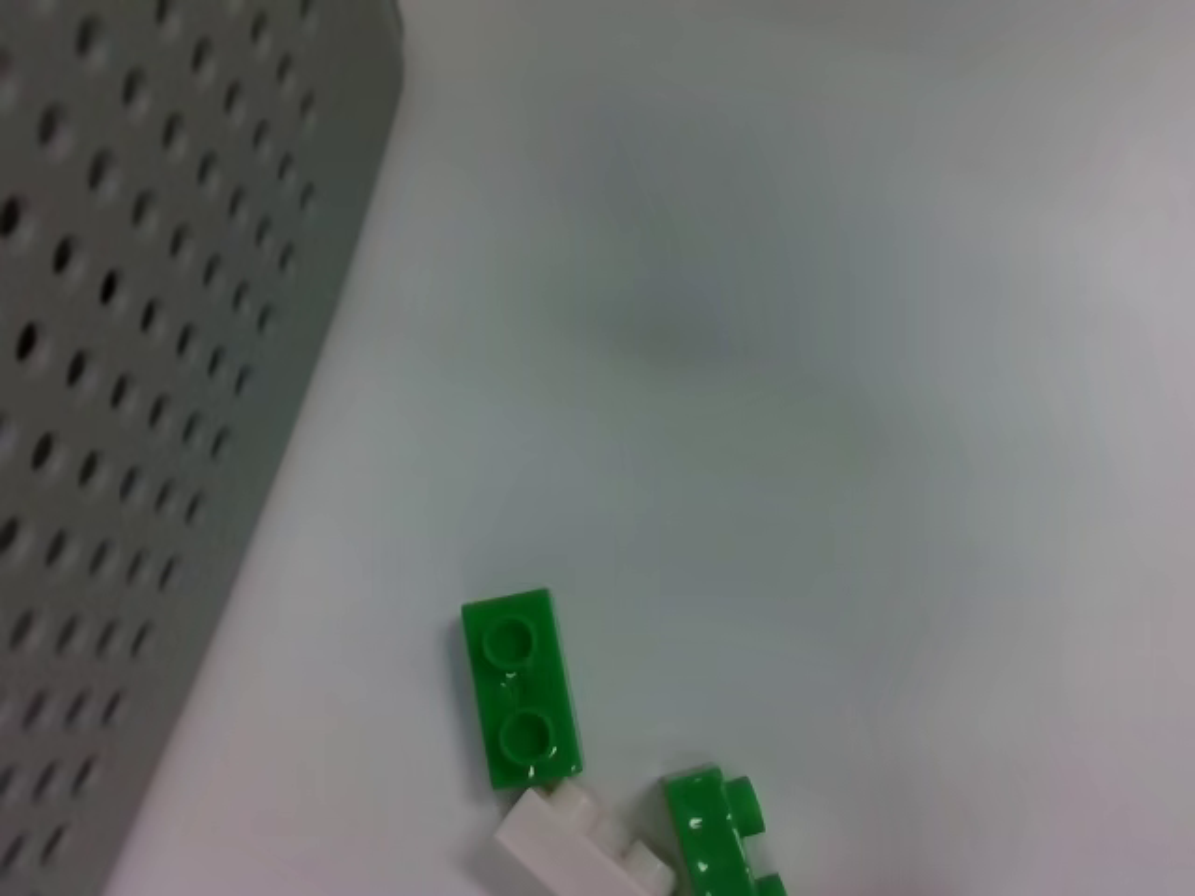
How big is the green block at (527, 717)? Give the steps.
Physical size ≈ 3.2 cm
Edge pixels: (506, 598), (539, 785)
Size in pixels = √((539 − 506)² + (785 − 598)²) = 190 px
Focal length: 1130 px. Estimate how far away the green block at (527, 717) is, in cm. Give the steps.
Distance = focal length × physical size / size in pixels = 1130 × 3.2 / 190 = 19.0 cm
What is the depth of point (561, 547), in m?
0.210
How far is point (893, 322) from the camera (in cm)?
21.4
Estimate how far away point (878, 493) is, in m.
0.208
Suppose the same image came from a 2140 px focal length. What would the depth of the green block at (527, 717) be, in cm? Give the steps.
Distance = focal length × physical size / size in pixels = 2140 × 3.2 / 190 = 36.0 cm
